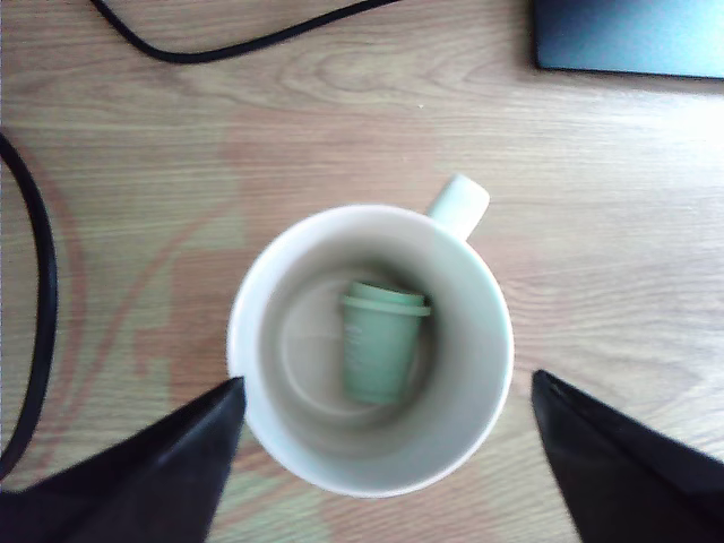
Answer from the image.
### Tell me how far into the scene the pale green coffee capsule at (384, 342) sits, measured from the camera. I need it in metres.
Somewhere near 0.198 m.

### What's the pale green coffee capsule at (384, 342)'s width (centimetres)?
The pale green coffee capsule at (384, 342): about 2.9 cm.

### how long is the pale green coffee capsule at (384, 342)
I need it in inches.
Around 1.9 in, longest side.

